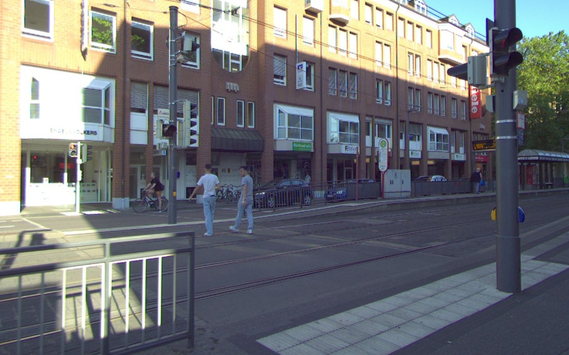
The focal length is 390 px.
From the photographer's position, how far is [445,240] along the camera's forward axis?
8857mm

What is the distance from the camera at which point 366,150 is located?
33939 mm

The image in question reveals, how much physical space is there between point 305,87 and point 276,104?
11.8 feet

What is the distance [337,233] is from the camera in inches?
388

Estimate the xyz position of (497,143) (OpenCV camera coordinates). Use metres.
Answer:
(2.72, -0.42, 5.04)

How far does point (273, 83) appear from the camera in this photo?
26979 millimetres

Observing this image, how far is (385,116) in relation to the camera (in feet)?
117

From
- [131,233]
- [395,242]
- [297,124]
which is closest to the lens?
[395,242]

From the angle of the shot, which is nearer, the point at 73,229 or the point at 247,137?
the point at 73,229

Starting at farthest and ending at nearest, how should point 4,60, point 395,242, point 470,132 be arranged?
1. point 470,132
2. point 4,60
3. point 395,242

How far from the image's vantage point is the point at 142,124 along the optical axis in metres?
21.3

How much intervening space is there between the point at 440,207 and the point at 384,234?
27.9 feet

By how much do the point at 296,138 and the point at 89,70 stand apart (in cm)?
1371

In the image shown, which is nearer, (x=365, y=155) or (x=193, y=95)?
(x=193, y=95)

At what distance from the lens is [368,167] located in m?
34.3

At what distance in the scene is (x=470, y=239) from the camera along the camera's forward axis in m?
8.97

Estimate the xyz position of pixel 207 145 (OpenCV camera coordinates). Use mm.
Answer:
(-4619, -1860, 23560)

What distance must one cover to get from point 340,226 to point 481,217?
552 centimetres

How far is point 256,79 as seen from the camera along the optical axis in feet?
87.7

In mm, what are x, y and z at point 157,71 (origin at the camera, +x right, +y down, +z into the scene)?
(-7038, -5639, 21516)

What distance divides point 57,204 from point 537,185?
118 feet

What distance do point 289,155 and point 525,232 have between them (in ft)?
76.1

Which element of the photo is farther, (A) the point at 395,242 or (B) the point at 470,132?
(B) the point at 470,132
